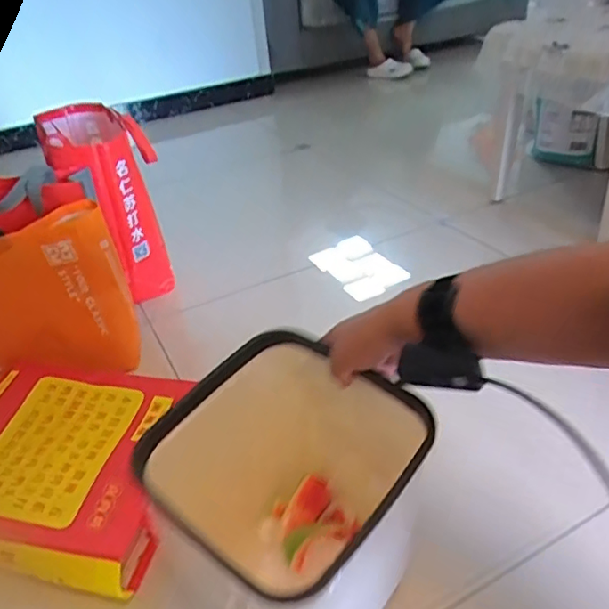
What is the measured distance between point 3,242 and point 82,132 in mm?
663

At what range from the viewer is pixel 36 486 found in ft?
2.49

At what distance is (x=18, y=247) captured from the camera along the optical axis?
2.944 feet

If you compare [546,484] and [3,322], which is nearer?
[546,484]

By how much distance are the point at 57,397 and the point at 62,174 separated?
0.48 metres

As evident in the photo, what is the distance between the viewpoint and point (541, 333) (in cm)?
39.6

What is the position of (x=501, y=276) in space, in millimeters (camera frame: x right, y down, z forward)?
(154, -22, 434)

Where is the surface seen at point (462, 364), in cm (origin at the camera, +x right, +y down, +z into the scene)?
(13.1, 5.0, 46.0)

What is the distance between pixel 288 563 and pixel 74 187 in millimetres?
775

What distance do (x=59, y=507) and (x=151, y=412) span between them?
0.19m

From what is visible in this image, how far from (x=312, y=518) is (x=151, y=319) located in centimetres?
72.8

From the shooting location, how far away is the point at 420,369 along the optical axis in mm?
470

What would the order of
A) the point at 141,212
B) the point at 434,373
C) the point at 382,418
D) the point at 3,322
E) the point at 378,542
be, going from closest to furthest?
the point at 434,373 → the point at 382,418 → the point at 378,542 → the point at 3,322 → the point at 141,212

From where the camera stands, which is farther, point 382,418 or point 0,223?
point 0,223

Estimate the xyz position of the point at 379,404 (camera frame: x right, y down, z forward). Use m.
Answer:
(0.080, 0.106, 0.590)

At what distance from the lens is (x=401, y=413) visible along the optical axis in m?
0.57

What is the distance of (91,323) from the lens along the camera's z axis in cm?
103.0

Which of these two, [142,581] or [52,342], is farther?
[52,342]

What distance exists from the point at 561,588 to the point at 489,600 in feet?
0.31

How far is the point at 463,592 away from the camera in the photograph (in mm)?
677

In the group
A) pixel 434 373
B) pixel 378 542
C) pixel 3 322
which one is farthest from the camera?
pixel 3 322

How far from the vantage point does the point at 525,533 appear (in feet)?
2.33

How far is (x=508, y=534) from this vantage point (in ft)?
2.33
